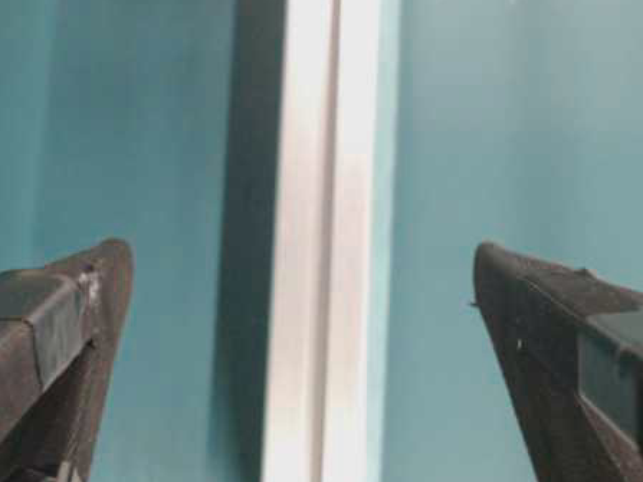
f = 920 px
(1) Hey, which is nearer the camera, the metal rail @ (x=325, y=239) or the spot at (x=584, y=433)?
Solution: The spot at (x=584, y=433)
